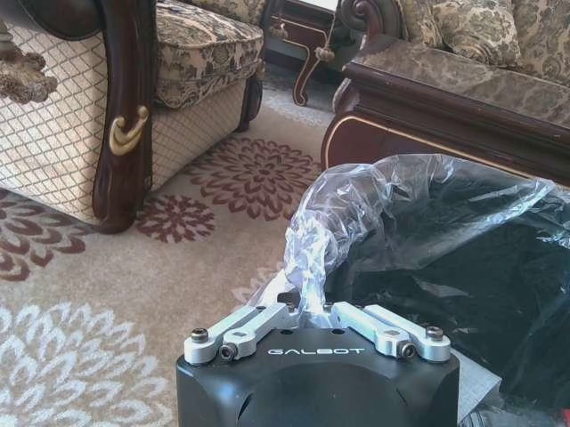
Need the camera-distance difference: the spot at x=193, y=160 minus the spot at x=269, y=268. Give it in inches. Write numbers in words. -> fourteen inches
Which has the larger distance to the camera, the spot at x=53, y=237 or the spot at x=256, y=17? -> the spot at x=256, y=17
Let me know the depth of the spot at x=354, y=111. Give it in inches. Write numbers in words. -> twenty-eight inches
